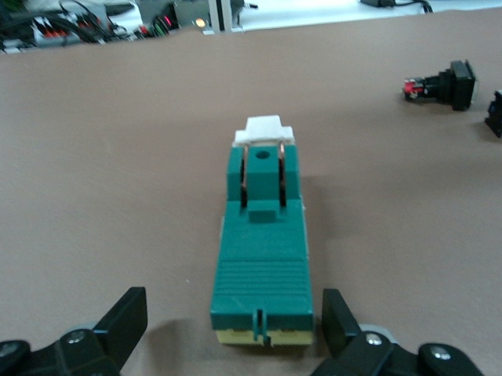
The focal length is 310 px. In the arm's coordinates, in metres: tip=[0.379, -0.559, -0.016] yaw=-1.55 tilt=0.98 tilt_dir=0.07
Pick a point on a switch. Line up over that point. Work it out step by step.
Switch: pixel (263, 258)
Spot straight below the gripper: (234, 306)
Offset right in the image ≈ 0.018 m
Offset up in the image ≈ 0.004 m
Image right, in the arm's axes = (cos(yaw), sin(yaw)) = (cos(-1.55), sin(-1.55)) = (0.021, -1.000)
Image up, in the arm's axes = (-sin(yaw), cos(yaw)) = (1.000, 0.021)
Move = offset right × image right + offset up × image up = 0.018 × (0.021, -1.000) + 0.004 × (1.000, 0.021) = (0.004, -0.018) m
Goal = tip + move = (0.379, -0.559) + (0.004, -0.018) = (0.383, -0.577) m
Distance to move = √(0.004² + (-0.018)²) = 0.018 m
Lined up to begin with (within 0.02 m)? 0.018 < 0.02, so yes
